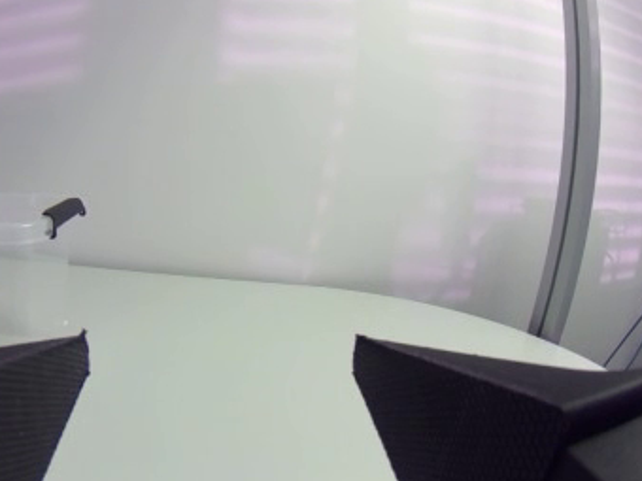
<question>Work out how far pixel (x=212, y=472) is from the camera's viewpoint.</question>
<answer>~0.298 meters</answer>
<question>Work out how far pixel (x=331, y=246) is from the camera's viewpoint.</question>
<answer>~0.828 meters</answer>
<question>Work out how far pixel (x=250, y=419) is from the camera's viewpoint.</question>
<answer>~0.380 meters</answer>
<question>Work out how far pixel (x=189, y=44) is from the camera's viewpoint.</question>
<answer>~0.700 meters</answer>
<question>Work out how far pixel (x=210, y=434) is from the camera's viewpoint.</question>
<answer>~0.344 meters</answer>
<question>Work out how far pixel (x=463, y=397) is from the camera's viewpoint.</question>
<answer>~0.067 meters</answer>
